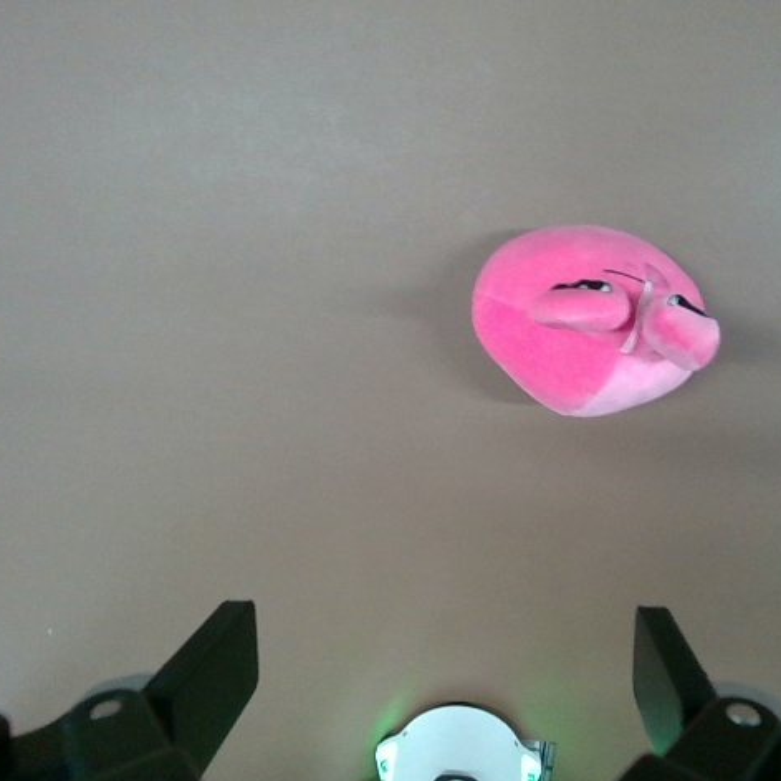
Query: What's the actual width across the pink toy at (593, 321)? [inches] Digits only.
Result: 6.3
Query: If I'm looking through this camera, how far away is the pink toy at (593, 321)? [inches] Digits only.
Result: 15.4
